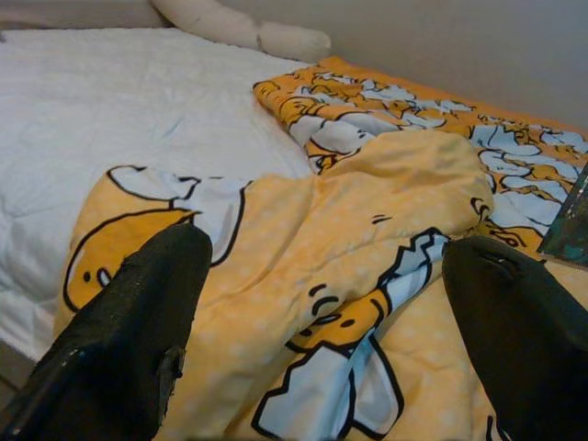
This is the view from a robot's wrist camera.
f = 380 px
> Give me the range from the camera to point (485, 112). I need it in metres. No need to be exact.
Approx. 1.16 m.
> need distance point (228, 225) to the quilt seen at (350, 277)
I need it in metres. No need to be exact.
Approx. 0.16 m.
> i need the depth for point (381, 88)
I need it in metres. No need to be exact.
Approx. 1.15 m.
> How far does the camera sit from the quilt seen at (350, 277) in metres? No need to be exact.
Approx. 0.36 m.
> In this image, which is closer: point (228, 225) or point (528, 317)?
Point (528, 317).
